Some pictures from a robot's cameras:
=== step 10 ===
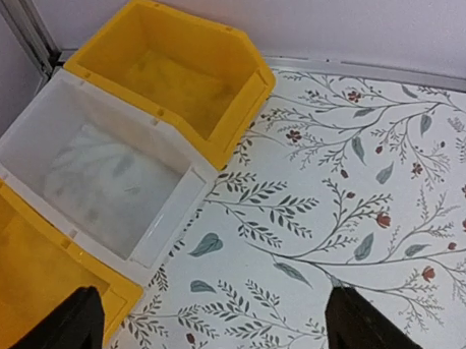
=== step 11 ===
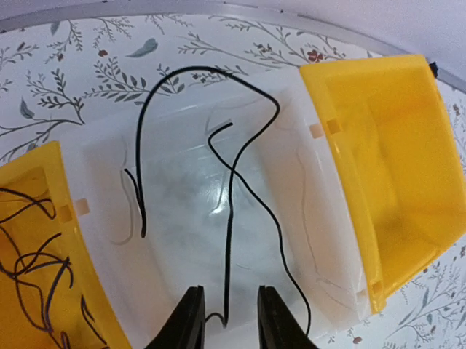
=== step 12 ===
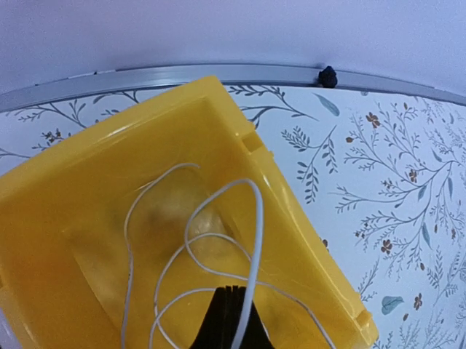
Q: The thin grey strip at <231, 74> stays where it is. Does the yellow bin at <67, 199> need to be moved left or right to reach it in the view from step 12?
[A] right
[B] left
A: A
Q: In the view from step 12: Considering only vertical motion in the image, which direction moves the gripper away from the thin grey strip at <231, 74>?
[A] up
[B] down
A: B
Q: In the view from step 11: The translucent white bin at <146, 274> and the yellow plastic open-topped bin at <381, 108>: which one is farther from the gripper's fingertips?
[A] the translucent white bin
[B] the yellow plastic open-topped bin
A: B
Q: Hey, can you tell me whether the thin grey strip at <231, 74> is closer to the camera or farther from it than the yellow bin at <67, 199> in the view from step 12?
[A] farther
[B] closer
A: A
